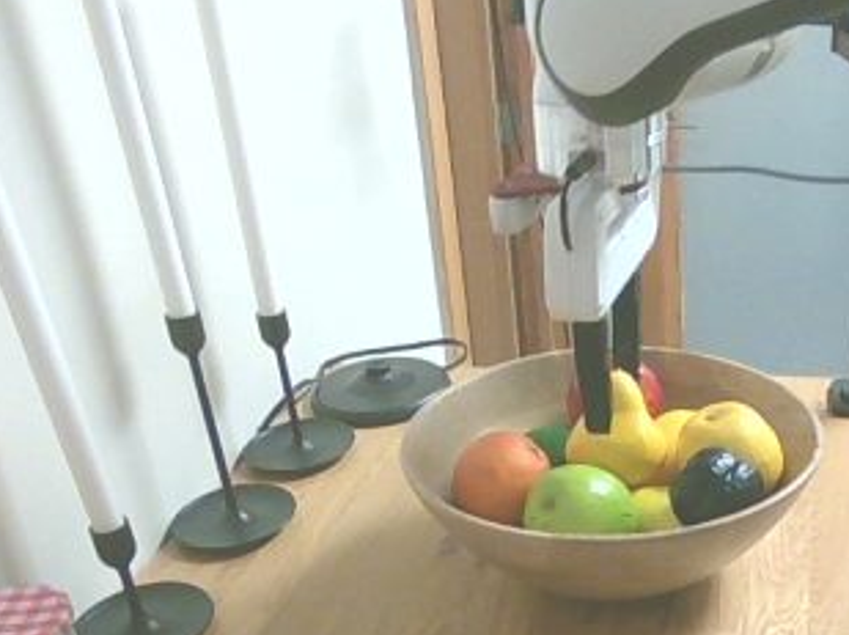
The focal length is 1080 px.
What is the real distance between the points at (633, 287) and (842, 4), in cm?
33.3
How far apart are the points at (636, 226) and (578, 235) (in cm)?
11.4
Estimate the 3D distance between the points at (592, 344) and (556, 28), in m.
0.227
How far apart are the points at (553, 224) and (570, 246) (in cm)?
1.7
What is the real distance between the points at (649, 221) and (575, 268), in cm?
16.1
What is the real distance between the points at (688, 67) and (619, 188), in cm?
17.0
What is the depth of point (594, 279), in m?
0.667
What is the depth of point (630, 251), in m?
0.750
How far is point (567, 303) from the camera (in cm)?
67.7
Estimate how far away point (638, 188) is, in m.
0.718
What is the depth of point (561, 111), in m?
0.682
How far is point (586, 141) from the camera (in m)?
0.684
